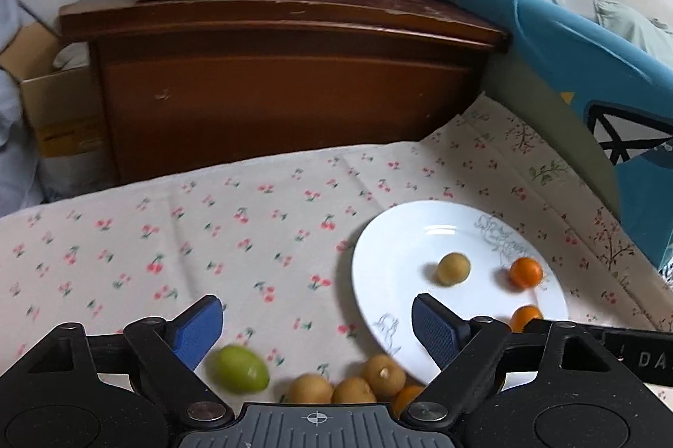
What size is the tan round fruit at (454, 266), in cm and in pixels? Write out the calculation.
Actual span ~ 3.0 cm
Endpoints: (445, 286), (461, 253)
Span in pixels = sqrt((461 - 445)**2 + (286 - 253)**2) = 37 px
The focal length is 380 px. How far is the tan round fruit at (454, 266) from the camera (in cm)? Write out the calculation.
Distance from the camera = focal length * actual span / span in pixels = 380 * 3.0 / 37 = 30.8 cm
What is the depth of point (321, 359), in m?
0.25
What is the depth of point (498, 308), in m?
0.29
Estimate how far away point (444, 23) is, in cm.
36.0
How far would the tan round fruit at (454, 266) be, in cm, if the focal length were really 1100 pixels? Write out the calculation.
Distance from the camera = focal length * actual span / span in pixels = 1100 * 3.0 / 37 = 89.2 cm
